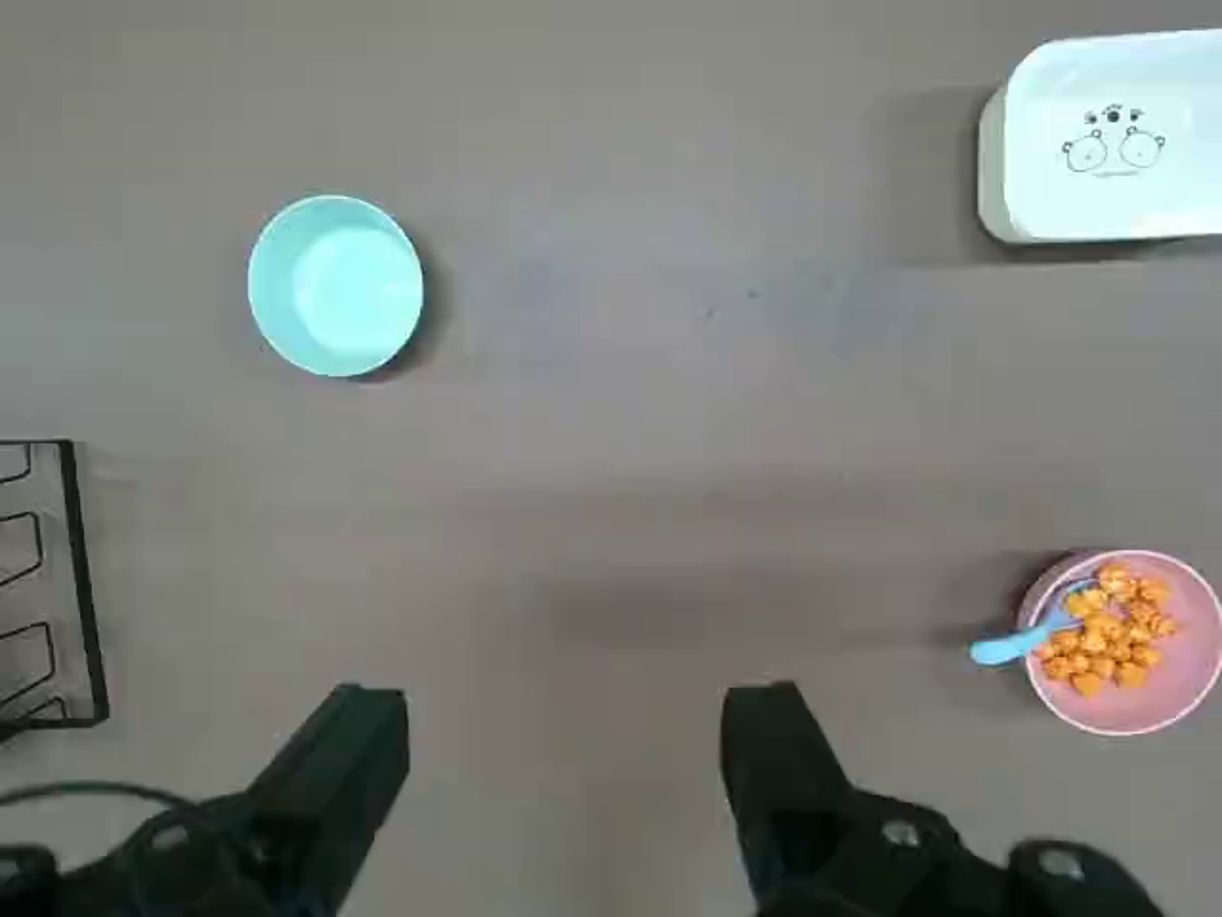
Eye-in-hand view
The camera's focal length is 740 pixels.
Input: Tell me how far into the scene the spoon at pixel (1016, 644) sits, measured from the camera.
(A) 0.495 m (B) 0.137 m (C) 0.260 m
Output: A
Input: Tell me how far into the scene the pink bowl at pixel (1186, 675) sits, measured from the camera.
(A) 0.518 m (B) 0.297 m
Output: A
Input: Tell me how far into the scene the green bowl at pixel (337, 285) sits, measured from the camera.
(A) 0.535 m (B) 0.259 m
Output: A
